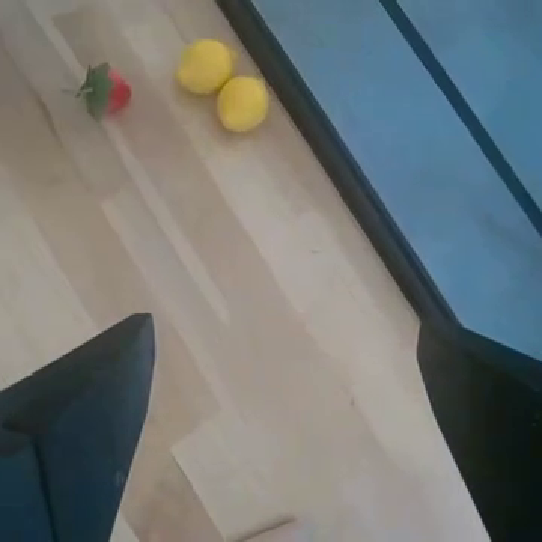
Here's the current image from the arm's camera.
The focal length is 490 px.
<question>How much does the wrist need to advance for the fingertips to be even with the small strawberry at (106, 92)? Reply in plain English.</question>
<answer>30.5 cm ahead.</answer>
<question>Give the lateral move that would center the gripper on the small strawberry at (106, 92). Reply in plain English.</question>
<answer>Looks like 11.5 cm left.</answer>
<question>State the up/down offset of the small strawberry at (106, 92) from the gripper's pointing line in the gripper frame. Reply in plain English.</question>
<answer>A correction of 5.2 cm up.</answer>
